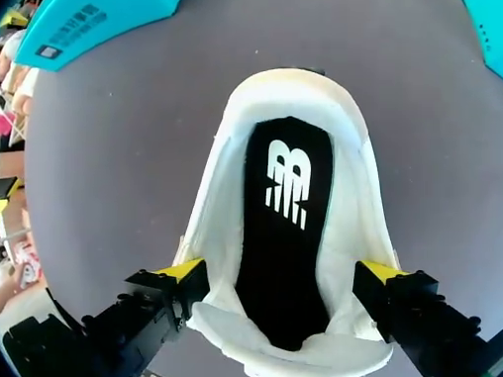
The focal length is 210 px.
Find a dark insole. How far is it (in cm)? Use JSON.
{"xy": [285, 230], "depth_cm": 14.2}
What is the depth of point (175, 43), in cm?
16.6
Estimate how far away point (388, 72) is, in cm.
15.8
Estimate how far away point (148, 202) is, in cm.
19.2
